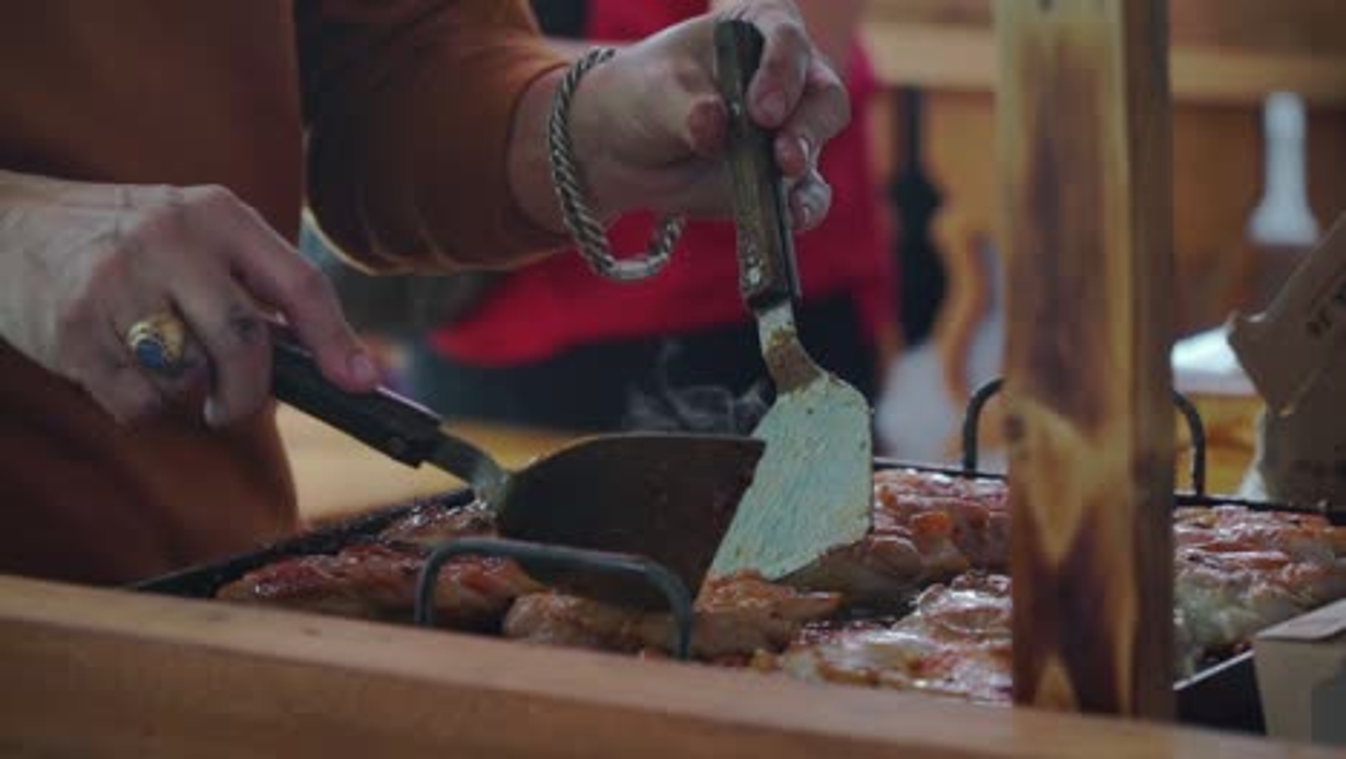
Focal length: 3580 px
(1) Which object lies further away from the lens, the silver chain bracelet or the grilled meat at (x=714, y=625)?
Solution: The silver chain bracelet
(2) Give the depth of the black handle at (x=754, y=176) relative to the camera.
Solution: 1.44 m
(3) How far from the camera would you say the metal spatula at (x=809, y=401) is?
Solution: 1.37 m
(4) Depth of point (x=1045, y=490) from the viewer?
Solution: 1.11 m
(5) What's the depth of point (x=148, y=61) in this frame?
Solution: 1.56 m
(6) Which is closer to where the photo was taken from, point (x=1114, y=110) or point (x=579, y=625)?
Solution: Point (x=1114, y=110)
